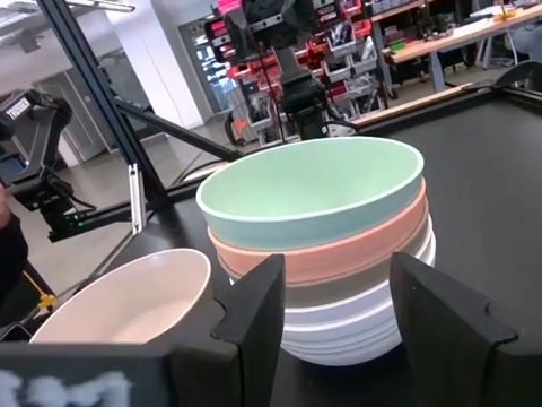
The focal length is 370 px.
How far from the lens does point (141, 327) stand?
405 mm

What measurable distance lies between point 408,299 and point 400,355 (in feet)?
0.688

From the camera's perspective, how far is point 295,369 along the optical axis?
0.294 metres

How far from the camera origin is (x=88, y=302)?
0.398 meters

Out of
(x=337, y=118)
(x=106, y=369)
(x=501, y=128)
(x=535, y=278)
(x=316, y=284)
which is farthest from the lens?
(x=337, y=118)

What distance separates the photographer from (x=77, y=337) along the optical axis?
375 millimetres

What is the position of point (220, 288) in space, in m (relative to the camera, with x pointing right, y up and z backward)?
(-0.059, -0.101, -0.439)

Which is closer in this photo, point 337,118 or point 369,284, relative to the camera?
point 369,284

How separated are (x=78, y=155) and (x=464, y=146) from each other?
17.215 feet

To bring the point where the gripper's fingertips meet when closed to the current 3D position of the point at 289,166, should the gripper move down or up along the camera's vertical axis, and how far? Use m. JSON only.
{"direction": "up", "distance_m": 0.051}

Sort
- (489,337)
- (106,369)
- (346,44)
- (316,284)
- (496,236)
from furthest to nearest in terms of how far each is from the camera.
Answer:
(346,44) > (496,236) > (316,284) > (489,337) > (106,369)

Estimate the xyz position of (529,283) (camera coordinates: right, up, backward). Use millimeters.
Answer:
(209, -65, -276)

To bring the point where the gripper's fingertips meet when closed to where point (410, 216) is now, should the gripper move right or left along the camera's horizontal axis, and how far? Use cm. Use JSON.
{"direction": "right", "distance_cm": 6.4}

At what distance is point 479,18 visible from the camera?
89.69 inches

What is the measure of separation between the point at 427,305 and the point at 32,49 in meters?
5.913

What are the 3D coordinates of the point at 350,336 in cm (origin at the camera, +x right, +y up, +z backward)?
(5.1, -8.5, -22.9)

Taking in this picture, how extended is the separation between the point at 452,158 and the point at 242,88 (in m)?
1.936

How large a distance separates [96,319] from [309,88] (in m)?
0.514

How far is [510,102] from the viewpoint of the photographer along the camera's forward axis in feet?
2.056

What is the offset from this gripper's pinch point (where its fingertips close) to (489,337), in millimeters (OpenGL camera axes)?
(16, -3, 52)

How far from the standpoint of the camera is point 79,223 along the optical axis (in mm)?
856

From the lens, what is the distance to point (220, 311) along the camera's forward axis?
69mm

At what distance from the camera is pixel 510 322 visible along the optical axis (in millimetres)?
60

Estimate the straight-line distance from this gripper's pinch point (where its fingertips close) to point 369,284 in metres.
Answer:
0.118

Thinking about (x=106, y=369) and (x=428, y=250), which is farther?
(x=428, y=250)

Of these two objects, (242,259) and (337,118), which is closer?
(242,259)
